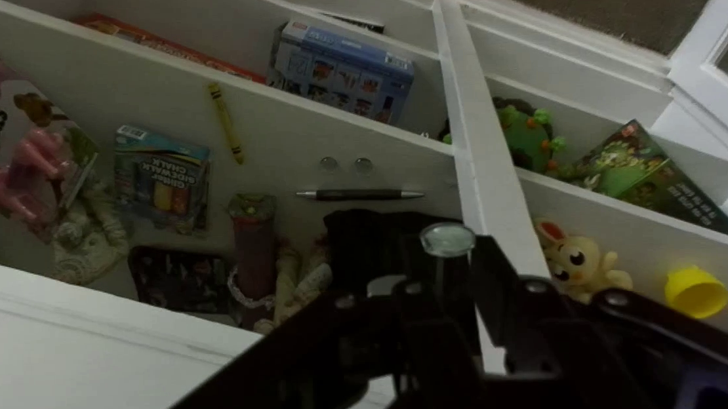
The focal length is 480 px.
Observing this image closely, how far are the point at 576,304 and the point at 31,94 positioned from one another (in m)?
0.516

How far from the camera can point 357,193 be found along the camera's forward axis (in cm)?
50.9

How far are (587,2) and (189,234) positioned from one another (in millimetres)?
935

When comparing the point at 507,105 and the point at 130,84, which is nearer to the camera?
the point at 130,84

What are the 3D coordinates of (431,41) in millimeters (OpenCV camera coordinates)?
(136, -330, 976)

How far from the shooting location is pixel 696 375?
0.102 m

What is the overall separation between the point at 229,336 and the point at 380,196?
0.328m

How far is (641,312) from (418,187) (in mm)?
393

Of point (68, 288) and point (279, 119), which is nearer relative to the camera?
point (68, 288)

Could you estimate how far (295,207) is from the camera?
531 millimetres

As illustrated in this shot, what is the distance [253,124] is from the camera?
477 millimetres

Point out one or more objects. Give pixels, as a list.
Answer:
- clear shiny disc (448, 238)

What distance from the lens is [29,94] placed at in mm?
460

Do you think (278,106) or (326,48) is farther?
(326,48)

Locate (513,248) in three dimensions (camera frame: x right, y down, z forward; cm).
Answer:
(10.4, 3.1, 33.5)

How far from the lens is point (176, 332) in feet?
0.603

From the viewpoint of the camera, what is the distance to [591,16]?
3.380ft

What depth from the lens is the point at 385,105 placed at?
692 millimetres
